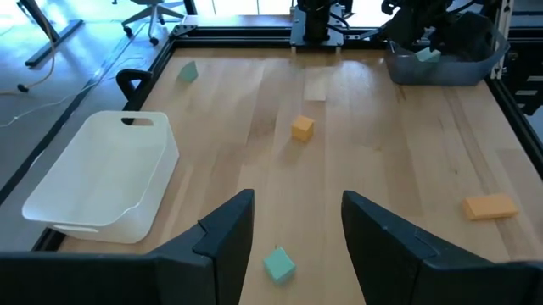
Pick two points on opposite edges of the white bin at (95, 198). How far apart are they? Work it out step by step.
Physical size ≈ 15.7 cm
Edges: (63, 153), (163, 193)
Apparent size = √((163 − 63)² + (193 − 153)²) = 108 px
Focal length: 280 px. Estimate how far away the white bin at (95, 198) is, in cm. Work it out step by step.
Distance from the camera = focal length × physical size ÷ apparent size = 280 × 15.7 ÷ 108 = 40.7 cm
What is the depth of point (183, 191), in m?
0.45
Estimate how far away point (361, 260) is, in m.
0.09
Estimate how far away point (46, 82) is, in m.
2.42
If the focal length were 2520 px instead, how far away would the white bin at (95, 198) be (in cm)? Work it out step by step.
Distance from the camera = focal length × physical size ÷ apparent size = 2520 × 15.7 ÷ 108 = 366.3 cm
